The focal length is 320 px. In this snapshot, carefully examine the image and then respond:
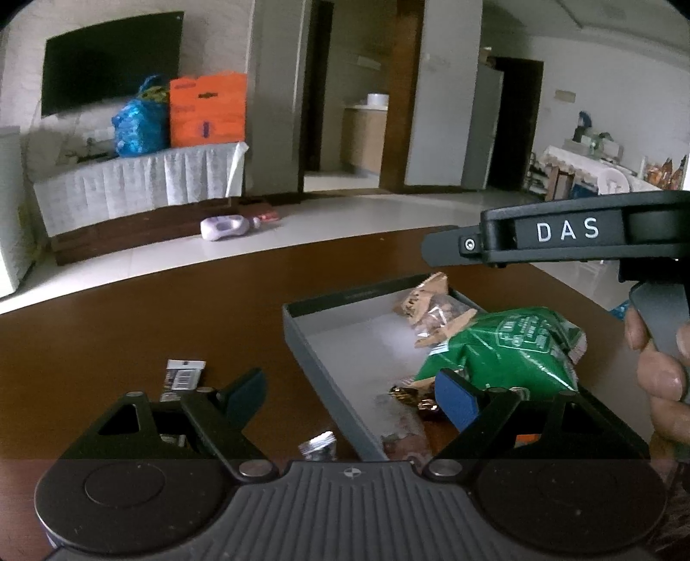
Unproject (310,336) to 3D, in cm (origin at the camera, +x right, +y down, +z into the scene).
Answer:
(-3.4, 4.0, 27.9)

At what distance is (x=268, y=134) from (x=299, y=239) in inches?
32.57

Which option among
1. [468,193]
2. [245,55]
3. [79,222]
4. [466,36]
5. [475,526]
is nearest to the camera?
[475,526]

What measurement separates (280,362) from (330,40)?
3606 mm

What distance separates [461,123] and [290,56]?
5.804ft

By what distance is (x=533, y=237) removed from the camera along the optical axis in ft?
0.312

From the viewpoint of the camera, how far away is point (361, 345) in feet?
0.909

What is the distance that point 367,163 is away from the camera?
3035 millimetres

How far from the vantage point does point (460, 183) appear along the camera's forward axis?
9.868ft

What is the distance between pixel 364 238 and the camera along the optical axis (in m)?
0.497

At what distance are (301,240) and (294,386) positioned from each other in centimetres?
142.3

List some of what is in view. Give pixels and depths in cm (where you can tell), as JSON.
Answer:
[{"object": "grey tray", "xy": [302, 341], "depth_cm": 22.5}, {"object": "barcode", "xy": [183, 373], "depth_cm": 22.2}, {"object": "green snack bag", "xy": [512, 349], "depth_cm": 17.6}, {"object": "small silver wrapper", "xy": [321, 445], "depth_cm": 17.7}, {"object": "tan-and-clear nut packet", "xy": [431, 308]}, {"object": "reddish wrapped bar", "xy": [401, 424], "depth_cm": 20.7}]

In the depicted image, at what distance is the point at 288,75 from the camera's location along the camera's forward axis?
1.689 m

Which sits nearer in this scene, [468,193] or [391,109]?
[391,109]

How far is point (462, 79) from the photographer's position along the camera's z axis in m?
2.371

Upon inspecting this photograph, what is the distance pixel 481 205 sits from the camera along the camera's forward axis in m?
2.676

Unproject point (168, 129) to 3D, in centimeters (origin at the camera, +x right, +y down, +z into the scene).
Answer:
(-91.6, -82.0, 127.8)

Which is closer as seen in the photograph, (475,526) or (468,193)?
(475,526)
